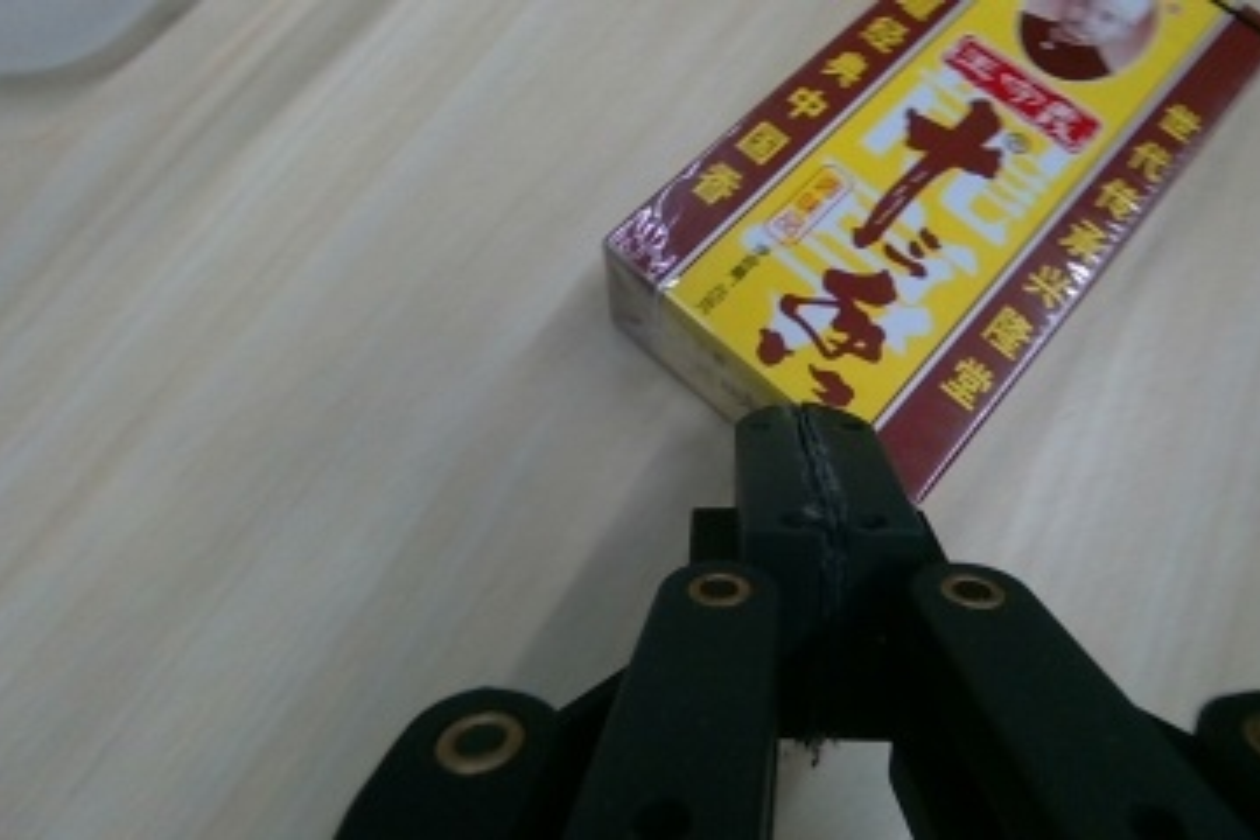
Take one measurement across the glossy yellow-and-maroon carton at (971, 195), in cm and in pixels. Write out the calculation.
True span ≈ 5.7 cm
Endpoints: (806, 65), (1087, 286)
Span in the image = sqrt((1087 - 806)^2 + (286 - 65)^2) = 357 px
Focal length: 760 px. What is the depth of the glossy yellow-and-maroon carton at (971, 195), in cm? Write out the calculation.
Depth = focal length * true span / span in the image = 760 * 5.7 / 357 = 12.1 cm
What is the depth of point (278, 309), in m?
0.13
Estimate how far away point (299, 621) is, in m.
0.11
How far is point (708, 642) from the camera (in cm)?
6.3
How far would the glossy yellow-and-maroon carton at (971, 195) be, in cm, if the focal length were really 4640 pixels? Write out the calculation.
Depth = focal length * true span / span in the image = 4640 * 5.7 / 357 = 74.1 cm
